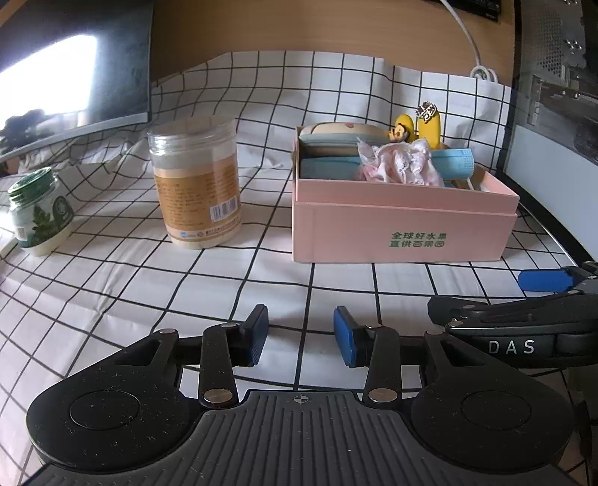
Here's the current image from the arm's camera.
How much is the distance from the surface at (312, 93) to the surface at (258, 228)?
26.7 centimeters.
Checking: how far is the surface at (333, 206) from my camera right now?
18.8 centimeters.
Can you tell how far the surface at (312, 93) is from the camera?
39.1 centimeters.
Tell me how far into the scene the surface at (137, 307) sits, measured from the camera.
17.2 centimeters.
The surface at (438, 252) or the surface at (258, 228): which one is nearer the camera?
The surface at (438, 252).
